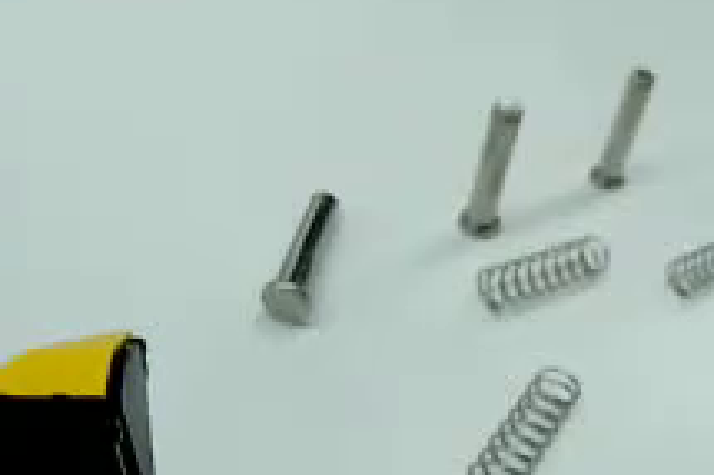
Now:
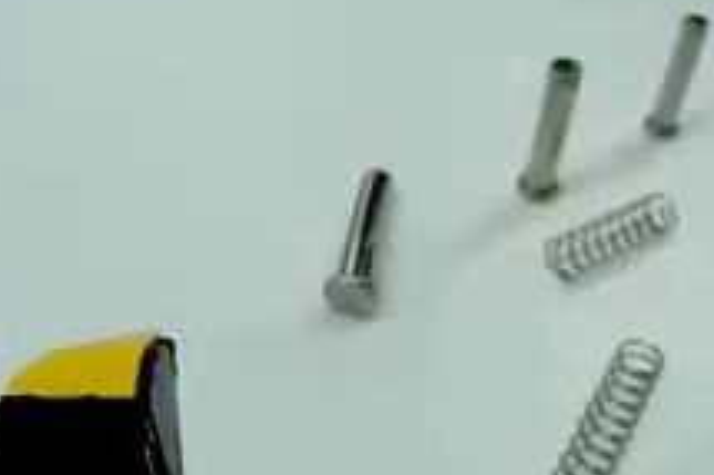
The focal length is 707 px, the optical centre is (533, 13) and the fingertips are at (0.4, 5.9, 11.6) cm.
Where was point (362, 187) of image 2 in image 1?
[309, 207]
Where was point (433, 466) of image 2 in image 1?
[347, 468]
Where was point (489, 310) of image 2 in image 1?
[417, 331]
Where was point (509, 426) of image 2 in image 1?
[424, 438]
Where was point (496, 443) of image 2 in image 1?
[409, 452]
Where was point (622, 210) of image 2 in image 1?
[557, 249]
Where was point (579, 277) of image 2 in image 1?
[508, 307]
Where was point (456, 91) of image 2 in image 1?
[409, 129]
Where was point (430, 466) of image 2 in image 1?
[343, 468]
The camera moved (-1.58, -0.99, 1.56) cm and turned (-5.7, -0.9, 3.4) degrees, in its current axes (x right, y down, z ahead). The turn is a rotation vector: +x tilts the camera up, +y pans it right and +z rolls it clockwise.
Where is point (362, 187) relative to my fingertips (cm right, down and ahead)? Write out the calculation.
In image 1: (309, 207)
Lens distortion: too large to triangulate
Depth by eye ≈ 24.3 cm
Right of the camera ≈ -6.1 cm
Down from the camera ≈ 6.2 cm
From the fingertips = (right, down, depth) - fingertips = (-6.1, 6.2, 24.3) - (0.4, 5.9, 11.6) = (-6.5, 0.3, 12.7) cm
Between the fingers? no
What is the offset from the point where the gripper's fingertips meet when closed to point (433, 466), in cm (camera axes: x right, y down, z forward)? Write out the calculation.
In image 1: (347, 468)
Lens distortion: too large to triangulate
Depth by eye ≈ 16.5 cm
Right of the camera ≈ -2.8 cm
Down from the camera ≈ 12.5 cm
From the fingertips = (right, down, depth) - fingertips = (-2.8, 12.5, 16.5) - (0.4, 5.9, 11.6) = (-3.2, 6.6, 4.9) cm
Between the fingers? no
